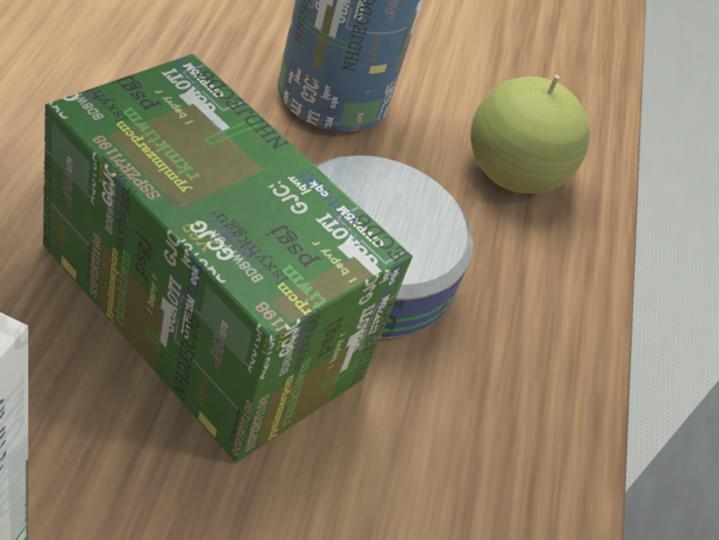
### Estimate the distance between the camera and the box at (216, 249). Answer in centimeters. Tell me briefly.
The depth is 35.1 cm.

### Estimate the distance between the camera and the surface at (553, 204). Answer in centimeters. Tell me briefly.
The depth is 53.3 cm.

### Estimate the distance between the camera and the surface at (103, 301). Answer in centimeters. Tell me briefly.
The depth is 41.4 cm.

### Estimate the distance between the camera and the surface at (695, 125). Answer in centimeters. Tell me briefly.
The depth is 227.7 cm.

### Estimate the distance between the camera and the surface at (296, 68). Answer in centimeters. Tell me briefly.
The depth is 50.8 cm.

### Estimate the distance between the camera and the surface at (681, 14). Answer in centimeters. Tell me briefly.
The depth is 259.5 cm.

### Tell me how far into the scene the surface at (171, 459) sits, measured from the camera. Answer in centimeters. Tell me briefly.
The camera is 38.3 cm from the surface at (171, 459).

